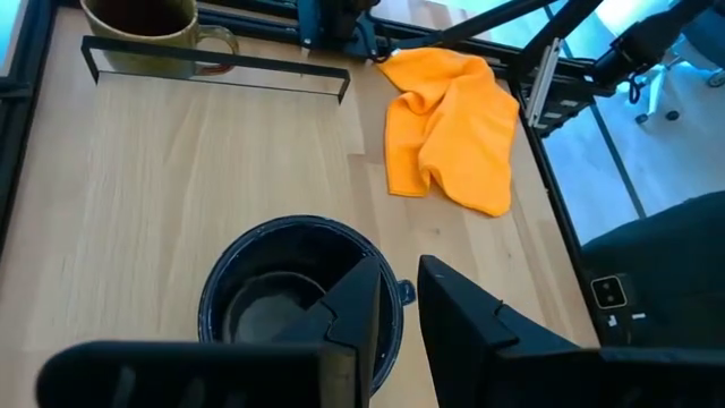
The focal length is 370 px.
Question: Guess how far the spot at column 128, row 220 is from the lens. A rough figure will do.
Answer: Approximately 25cm.

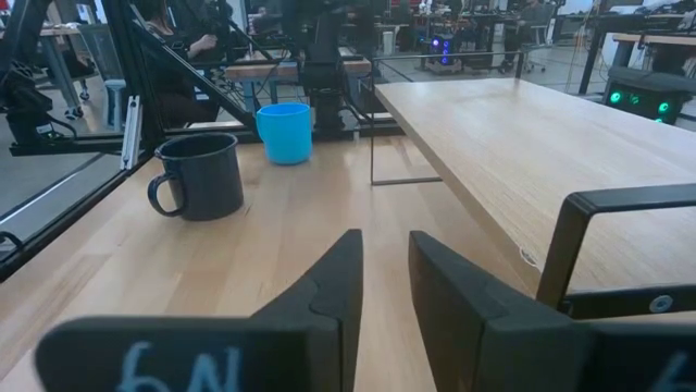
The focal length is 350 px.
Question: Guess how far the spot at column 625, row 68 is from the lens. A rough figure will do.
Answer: Approximately 332cm.

